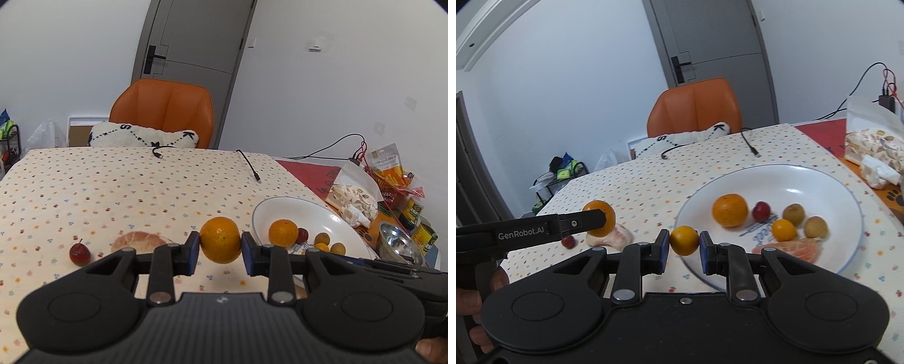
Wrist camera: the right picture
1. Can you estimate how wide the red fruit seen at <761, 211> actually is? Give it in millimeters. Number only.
22
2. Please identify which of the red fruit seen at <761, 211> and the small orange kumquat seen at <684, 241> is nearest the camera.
small orange kumquat
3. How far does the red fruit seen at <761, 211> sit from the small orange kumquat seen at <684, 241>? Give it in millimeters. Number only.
136
